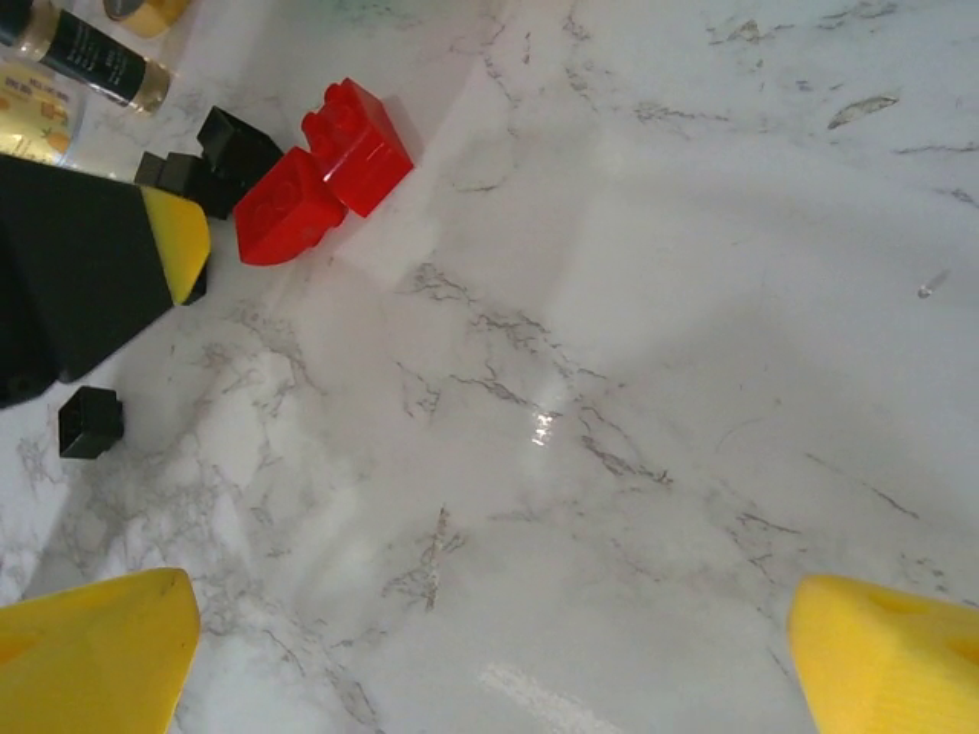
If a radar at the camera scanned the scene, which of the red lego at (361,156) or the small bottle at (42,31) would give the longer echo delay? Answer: the small bottle
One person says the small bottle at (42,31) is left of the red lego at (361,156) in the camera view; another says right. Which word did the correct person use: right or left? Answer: left
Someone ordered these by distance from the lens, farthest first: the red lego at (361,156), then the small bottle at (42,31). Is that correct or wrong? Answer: wrong
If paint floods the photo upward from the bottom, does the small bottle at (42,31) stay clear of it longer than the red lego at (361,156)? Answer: yes
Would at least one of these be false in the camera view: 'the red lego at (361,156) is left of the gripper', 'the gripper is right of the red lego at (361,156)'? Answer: no
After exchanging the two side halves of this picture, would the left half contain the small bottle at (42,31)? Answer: no
